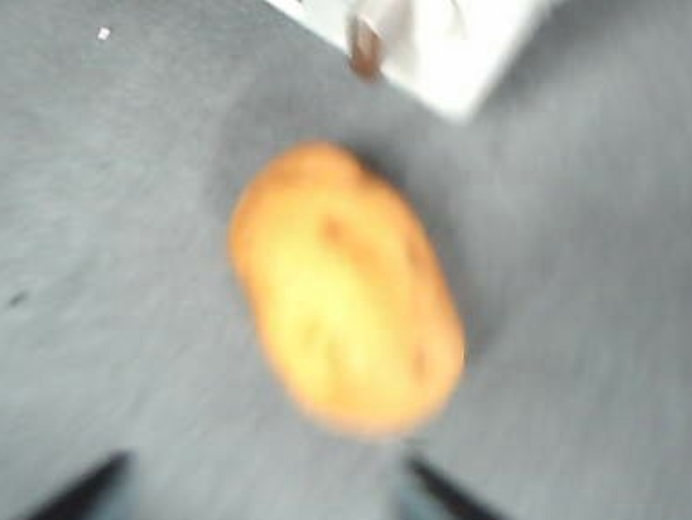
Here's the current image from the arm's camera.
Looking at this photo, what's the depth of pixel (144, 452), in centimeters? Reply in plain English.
The camera is 27.9 cm from pixel (144, 452).
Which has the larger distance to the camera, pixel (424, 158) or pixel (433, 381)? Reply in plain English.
pixel (424, 158)
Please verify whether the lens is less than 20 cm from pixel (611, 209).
no
